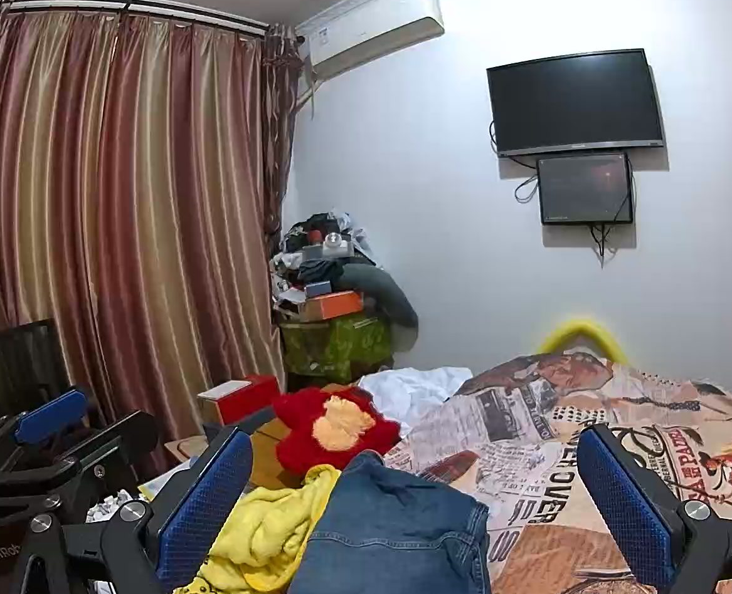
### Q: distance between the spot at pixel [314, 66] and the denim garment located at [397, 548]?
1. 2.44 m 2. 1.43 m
1

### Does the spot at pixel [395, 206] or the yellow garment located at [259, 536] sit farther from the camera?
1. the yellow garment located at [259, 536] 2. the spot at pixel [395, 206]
2

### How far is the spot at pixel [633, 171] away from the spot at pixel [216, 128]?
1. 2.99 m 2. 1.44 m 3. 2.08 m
3

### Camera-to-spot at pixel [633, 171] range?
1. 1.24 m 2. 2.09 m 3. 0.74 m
1

